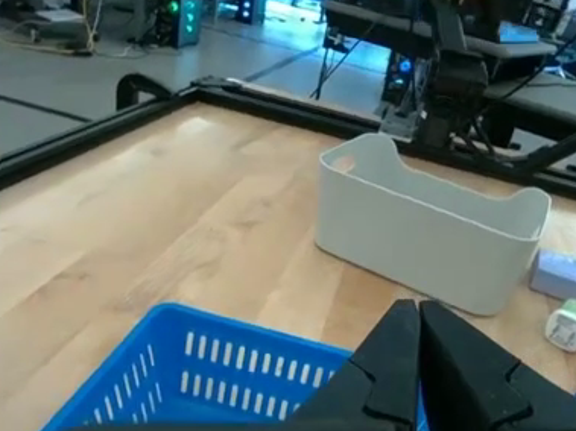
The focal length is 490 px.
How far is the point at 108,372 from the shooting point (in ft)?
0.778

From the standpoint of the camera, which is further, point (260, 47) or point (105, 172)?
point (260, 47)

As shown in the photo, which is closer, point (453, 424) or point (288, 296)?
point (453, 424)

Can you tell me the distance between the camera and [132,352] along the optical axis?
25.4cm

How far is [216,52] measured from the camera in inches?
164.51

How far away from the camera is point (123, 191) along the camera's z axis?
51.1 centimetres

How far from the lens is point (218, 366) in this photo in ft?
0.911

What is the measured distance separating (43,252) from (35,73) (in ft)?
10.635

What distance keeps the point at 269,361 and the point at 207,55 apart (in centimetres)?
405.2

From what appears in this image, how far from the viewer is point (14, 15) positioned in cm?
366.7

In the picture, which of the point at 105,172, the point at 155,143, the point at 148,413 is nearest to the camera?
the point at 148,413

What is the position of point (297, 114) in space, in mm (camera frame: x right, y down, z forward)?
(17, -156, 774)

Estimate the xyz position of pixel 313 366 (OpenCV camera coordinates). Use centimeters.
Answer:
(1.4, 8.1, 26.2)

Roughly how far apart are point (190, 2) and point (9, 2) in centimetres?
115.1

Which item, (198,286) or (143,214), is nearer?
(198,286)

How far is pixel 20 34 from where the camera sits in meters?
3.663

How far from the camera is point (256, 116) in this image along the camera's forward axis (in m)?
0.789

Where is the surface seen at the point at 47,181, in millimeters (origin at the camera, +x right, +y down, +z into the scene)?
(-223, -32, 508)

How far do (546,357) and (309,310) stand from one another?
19.3 cm

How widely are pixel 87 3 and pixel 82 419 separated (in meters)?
4.178

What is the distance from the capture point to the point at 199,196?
0.524 m

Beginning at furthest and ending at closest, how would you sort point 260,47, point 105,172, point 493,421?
point 260,47
point 105,172
point 493,421

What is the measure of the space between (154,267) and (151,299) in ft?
0.130
